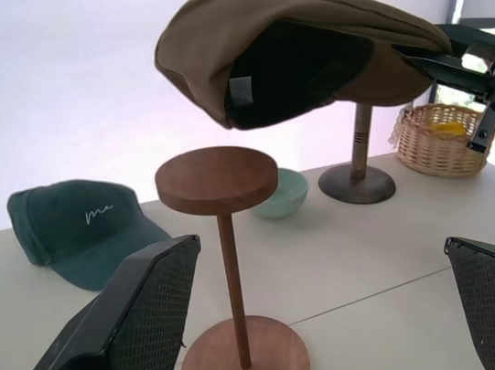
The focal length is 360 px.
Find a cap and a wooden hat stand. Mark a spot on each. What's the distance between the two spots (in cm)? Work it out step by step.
Cap: pixel (77, 227), depth ≈ 54.0 cm
Wooden hat stand: pixel (246, 369), depth ≈ 38.3 cm
Gap in the image plane ≈ 31.2 cm
Depth gap = 54.0 - 38.3 = 15.7 cm
Total distance = √(gap in the image plane² + depth gap²) = √(31.2² + 15.7²) = 34.9 cm
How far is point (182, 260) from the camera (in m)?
0.090
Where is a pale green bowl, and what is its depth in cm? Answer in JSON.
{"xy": [296, 186], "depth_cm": 65.9}
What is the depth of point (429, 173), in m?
0.791
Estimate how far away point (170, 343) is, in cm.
8.1
